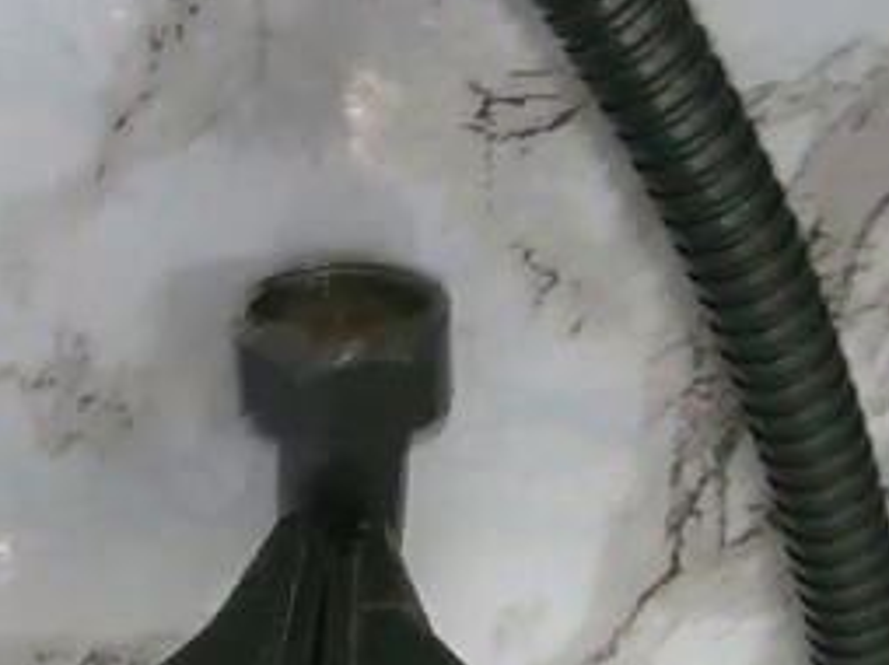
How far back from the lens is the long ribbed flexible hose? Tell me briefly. Its depth is about 5.6in.
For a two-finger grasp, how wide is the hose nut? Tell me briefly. About 0.9in.
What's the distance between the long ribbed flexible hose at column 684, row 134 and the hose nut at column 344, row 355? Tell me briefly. Looks like 1.7in.
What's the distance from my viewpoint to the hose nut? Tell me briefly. Approximately 5.6in.
